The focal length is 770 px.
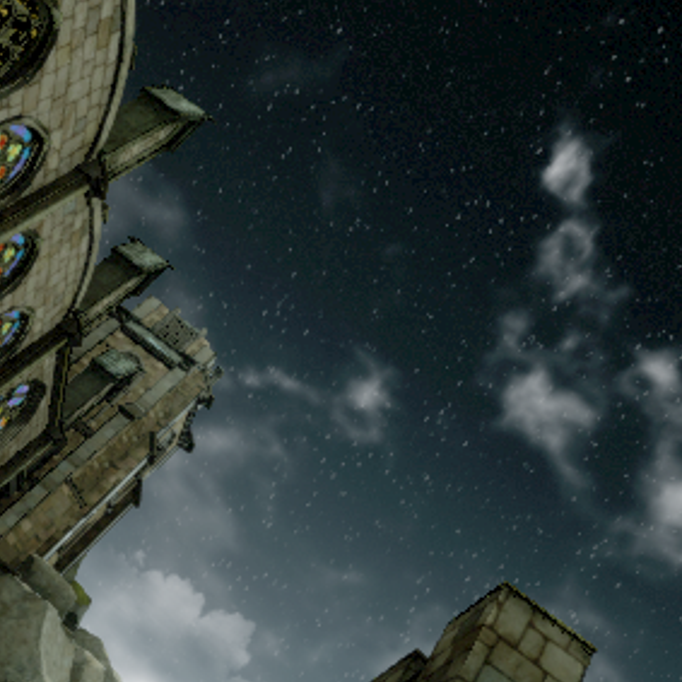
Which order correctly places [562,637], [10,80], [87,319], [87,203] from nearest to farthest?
1. [562,637]
2. [10,80]
3. [87,203]
4. [87,319]

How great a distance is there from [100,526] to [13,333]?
15.7 m

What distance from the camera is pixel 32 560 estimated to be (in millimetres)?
28240

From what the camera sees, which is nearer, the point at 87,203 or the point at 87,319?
the point at 87,203

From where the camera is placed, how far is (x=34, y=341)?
950 inches

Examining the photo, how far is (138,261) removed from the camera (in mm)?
27895

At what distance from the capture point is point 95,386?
30863mm

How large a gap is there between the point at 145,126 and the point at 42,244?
4.43 metres

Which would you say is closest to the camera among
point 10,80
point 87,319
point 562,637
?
point 562,637

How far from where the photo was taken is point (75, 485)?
103 ft

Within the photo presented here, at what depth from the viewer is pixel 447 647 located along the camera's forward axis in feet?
30.4

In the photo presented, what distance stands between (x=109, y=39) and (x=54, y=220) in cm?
476

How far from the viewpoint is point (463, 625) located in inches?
366

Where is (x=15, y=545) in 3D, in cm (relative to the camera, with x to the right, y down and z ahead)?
(-1303, 811, 2872)

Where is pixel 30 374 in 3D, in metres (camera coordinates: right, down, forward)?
(-10.41, 1.14, 25.15)

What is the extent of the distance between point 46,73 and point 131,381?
66.4 feet

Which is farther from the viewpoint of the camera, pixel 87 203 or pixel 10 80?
pixel 87 203

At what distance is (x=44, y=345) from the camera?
24.2 meters

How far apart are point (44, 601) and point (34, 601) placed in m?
0.35

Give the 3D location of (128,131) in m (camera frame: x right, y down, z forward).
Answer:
(-5.92, -5.55, 22.37)

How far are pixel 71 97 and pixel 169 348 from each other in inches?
841

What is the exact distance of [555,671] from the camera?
8.59m
